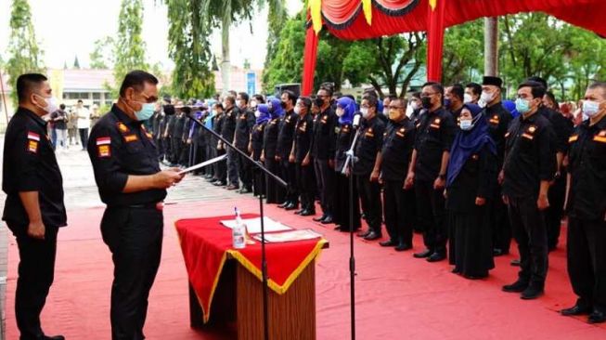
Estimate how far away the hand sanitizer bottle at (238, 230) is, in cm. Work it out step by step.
Endpoints: (237, 207), (237, 249)
Real size ≈ 22.8 cm
Size in pixels = 249 - 207 = 42 px
Focal length ≈ 670 px
Distance = focal length · real size / size in pixels = 670 · 22.8 / 42 = 363.7 cm
